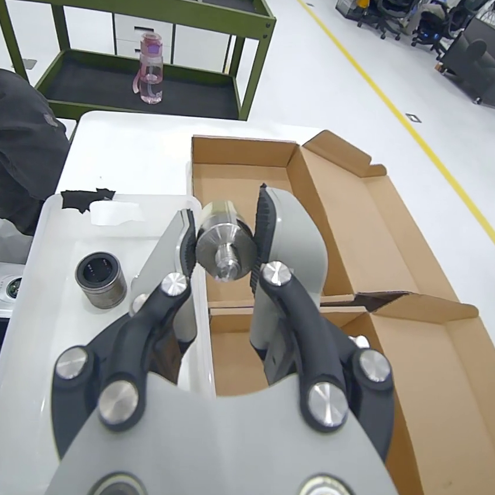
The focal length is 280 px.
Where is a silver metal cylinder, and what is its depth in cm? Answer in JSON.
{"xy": [108, 285], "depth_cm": 33.2}
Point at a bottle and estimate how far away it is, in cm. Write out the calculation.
Position in the image: (150, 58)
Edge pixels: (149, 103), (151, 32)
Span in pixels = sqrt((151 - 149)^2 + (103 - 32)^2) = 71 px
Physical span ≈ 22.2 cm
Distance = focal length * physical span / span in pixels = 280 * 22.2 / 71 = 87.5 cm
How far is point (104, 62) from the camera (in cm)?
103.2
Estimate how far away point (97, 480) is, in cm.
4.6
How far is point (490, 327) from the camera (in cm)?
117.3
